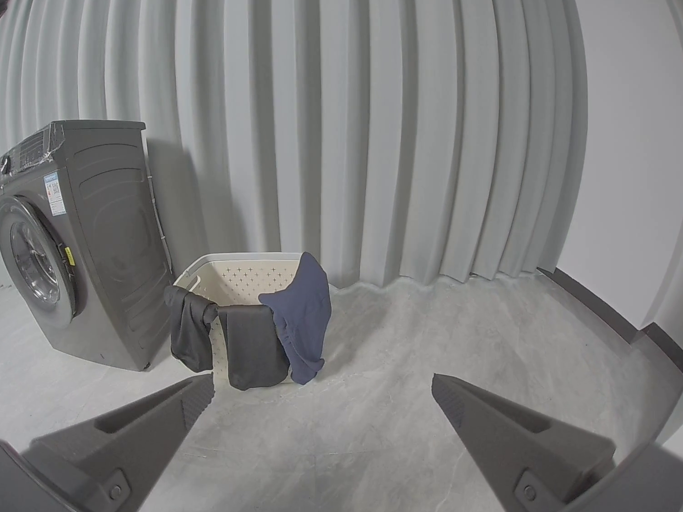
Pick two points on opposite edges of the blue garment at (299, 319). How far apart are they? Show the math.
Actual span ≈ 14.5 cm
Opposite edges: (276, 329), (331, 307)
Apparent span = √((331 - 276)² + (329 - 307)²) = 59 px
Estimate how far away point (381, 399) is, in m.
0.642
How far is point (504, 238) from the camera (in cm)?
106.7
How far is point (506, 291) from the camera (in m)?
1.111
